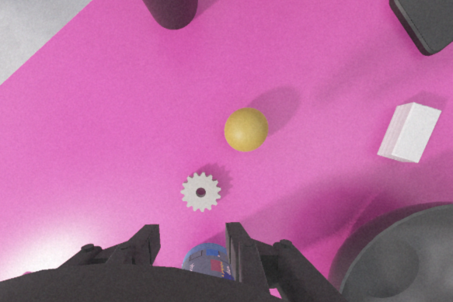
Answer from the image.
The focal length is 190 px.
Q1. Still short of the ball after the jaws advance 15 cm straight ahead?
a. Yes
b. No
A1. b

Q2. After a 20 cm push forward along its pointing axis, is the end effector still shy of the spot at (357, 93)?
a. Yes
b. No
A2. b

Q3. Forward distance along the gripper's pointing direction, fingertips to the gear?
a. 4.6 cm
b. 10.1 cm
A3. b

